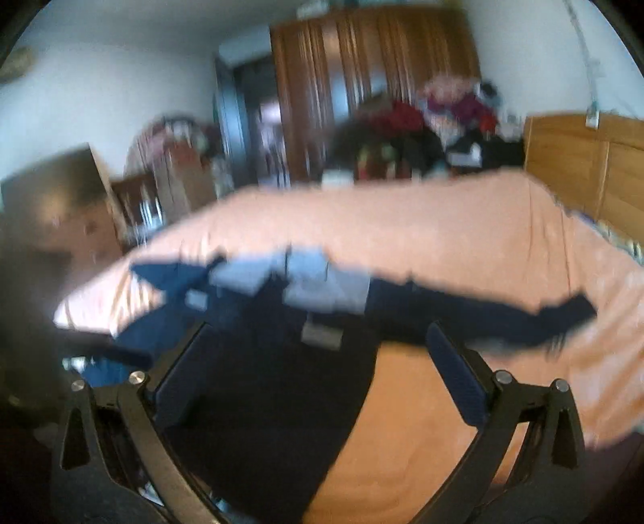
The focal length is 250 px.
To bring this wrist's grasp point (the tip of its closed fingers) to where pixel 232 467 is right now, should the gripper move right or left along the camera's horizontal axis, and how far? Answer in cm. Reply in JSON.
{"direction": "left", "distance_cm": 10.5}

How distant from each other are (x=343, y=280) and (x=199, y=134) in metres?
2.13

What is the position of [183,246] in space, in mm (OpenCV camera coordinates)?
(-469, -56, 777)

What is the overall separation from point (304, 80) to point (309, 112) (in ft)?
1.07

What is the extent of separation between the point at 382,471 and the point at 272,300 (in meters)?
0.37

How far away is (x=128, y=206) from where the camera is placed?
1424 millimetres

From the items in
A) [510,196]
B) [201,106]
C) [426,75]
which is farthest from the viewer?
[201,106]

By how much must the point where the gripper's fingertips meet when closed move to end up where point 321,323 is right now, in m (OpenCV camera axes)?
(0.005, 0.072, 0.302)

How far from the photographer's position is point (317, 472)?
21.6cm

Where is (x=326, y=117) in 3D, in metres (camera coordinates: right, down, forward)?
(0.071, -1.266, 1.925)

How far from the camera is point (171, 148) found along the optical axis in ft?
5.16

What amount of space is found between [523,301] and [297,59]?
2.41m

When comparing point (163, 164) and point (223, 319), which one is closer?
point (223, 319)

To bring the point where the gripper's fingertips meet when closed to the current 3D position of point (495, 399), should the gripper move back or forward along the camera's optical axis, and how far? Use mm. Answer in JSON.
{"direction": "back", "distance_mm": 70}

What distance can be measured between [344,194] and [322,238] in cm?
44.1

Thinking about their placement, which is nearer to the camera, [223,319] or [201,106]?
[223,319]

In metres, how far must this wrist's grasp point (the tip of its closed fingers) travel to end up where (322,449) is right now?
0.23

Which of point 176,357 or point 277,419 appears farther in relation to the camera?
point 277,419

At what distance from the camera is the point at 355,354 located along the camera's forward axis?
37.3 centimetres

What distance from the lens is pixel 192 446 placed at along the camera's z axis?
8.90 inches

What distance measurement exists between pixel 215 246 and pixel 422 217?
2.322ft

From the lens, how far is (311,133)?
203.9 cm

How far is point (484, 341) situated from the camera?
13.75 inches

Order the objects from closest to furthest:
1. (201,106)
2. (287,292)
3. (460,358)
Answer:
(460,358)
(287,292)
(201,106)

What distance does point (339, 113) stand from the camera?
1.87 m

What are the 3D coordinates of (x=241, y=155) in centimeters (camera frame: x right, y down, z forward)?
(-84.8, -118.1, 248.6)

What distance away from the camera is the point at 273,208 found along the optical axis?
1004 mm
